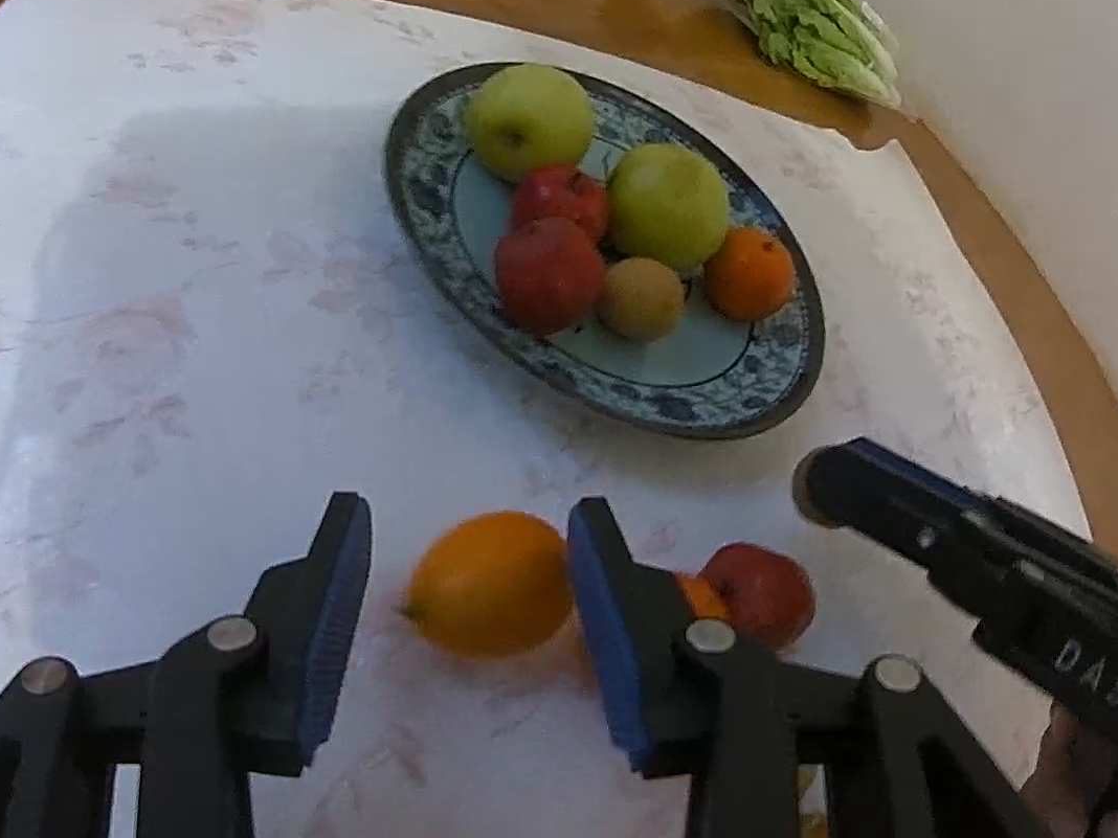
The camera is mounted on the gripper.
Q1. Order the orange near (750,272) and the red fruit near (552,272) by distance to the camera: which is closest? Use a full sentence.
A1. Weighing the orange near (750,272) against the red fruit near (552,272) for camera distance, the nearer is the red fruit.

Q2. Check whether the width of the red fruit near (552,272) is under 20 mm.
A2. no

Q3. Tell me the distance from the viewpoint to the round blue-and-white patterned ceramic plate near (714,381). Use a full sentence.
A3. Measured from the camera, the round blue-and-white patterned ceramic plate near (714,381) is 20.5 cm away.

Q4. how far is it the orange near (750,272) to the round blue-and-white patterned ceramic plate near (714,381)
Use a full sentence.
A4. From the orange near (750,272) to the round blue-and-white patterned ceramic plate near (714,381) it is 4.1 cm.

